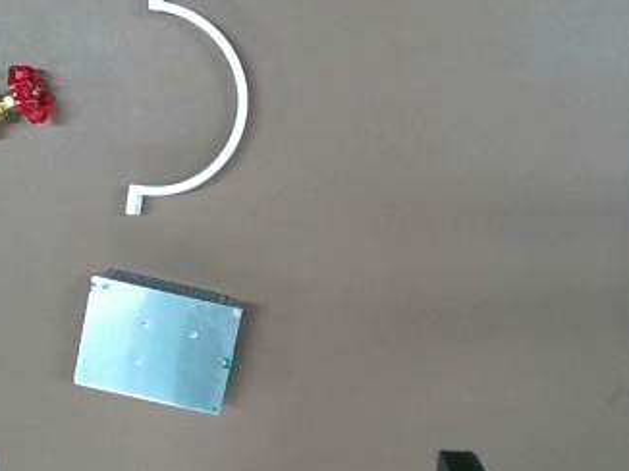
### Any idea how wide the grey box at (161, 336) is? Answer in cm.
roughly 13.0 cm

